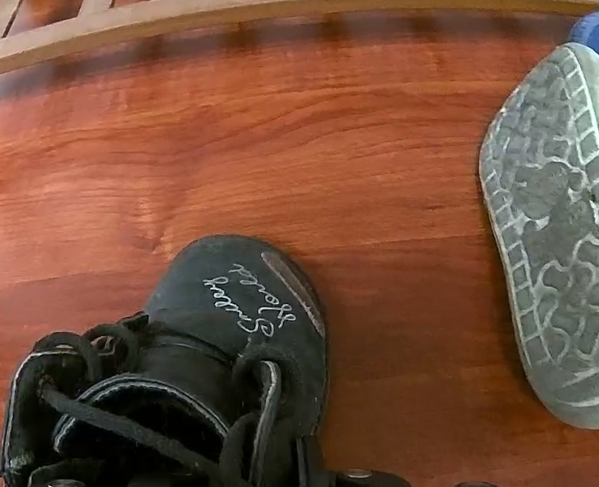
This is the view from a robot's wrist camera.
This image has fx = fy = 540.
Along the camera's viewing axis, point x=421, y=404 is 206 millimetres out.
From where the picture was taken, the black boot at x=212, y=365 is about 130 millimetres away.
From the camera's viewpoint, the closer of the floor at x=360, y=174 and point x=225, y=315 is point x=225, y=315.
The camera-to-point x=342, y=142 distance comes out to 274 millimetres.
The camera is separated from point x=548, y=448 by 192 millimetres.
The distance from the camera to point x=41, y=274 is 250 millimetres.
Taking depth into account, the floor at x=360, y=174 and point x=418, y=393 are 109 millimetres apart.
